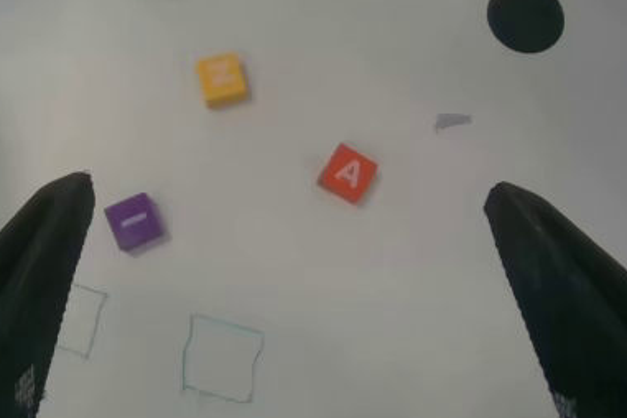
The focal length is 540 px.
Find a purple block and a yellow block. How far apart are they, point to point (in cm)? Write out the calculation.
Purple block: pixel (137, 227), depth ≈ 35.1 cm
Yellow block: pixel (224, 86), depth ≈ 36.7 cm
Offset in the image plane ≈ 11.2 cm
Depth offset = 36.7 − 35.1 = 1.6 cm
Total distance = √(offset in the image plane² + depth offset²) = √(11.2² + 1.6²) = 11.3 cm
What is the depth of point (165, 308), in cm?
35.9
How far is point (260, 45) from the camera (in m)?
0.39
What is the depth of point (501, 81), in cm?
39.4
